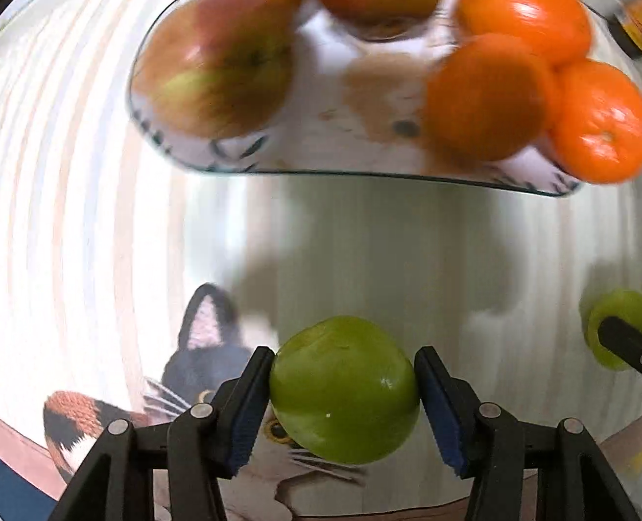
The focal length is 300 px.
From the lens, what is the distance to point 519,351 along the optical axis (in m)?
0.142

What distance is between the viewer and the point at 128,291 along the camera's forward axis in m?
0.140

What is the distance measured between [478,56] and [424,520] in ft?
0.871

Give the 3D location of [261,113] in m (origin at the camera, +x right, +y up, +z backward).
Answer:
(-0.023, 0.056, -0.103)

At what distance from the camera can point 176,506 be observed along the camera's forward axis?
37 mm

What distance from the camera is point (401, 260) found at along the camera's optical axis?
5.56 inches

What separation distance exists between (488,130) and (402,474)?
0.603ft

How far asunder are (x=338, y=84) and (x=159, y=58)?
0.089 meters

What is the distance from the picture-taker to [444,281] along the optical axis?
14.1 centimetres

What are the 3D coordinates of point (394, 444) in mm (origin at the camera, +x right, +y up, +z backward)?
(25, -64, -88)

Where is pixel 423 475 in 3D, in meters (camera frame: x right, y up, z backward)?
(0.060, -0.131, -0.141)

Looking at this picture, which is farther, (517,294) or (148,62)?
(517,294)

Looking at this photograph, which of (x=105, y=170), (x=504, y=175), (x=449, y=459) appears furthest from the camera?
(x=105, y=170)

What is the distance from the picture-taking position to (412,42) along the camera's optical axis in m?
0.135

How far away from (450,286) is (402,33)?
5.24 inches

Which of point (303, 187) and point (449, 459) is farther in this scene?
point (303, 187)

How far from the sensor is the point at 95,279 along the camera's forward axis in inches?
5.51

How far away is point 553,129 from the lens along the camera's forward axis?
0.095 m

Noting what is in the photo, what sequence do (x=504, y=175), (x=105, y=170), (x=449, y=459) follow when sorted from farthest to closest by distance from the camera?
(x=105, y=170)
(x=504, y=175)
(x=449, y=459)

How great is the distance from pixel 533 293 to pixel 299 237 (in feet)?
0.445

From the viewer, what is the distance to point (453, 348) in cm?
14.1

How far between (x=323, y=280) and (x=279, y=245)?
0.026 m
